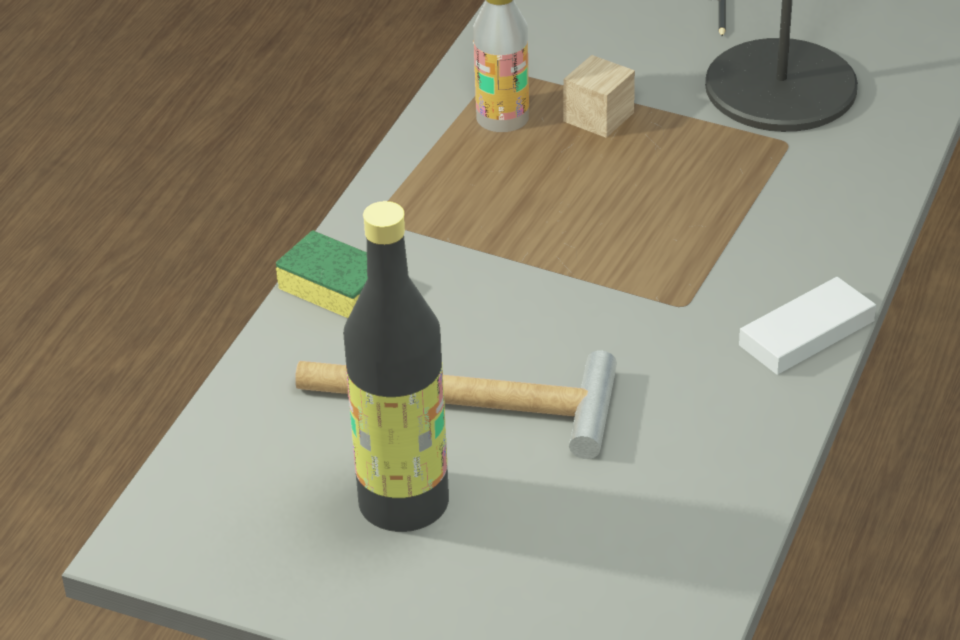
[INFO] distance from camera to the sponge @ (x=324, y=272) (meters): 2.05
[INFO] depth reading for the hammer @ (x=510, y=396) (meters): 1.93
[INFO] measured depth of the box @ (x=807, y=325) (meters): 1.99
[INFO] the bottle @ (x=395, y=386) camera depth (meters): 1.73
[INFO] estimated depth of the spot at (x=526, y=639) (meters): 1.75
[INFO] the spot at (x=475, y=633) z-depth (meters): 1.75
